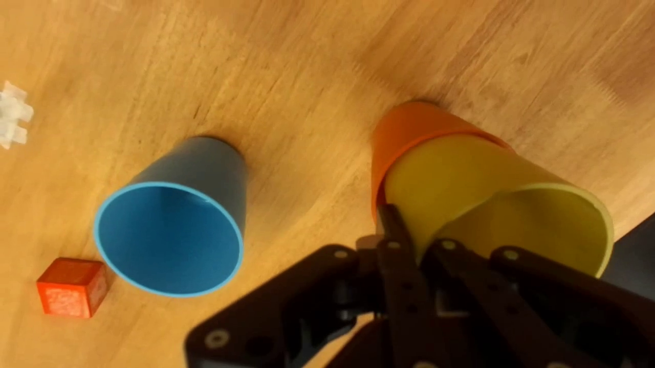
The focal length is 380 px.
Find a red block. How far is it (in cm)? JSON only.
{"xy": [71, 289], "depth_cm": 29.0}
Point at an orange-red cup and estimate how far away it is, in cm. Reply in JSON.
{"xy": [409, 125], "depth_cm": 20.7}
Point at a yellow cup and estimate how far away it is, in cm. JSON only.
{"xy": [455, 173], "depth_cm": 14.9}
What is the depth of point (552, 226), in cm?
17.1
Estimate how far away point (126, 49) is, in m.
0.229
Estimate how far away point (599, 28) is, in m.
0.229
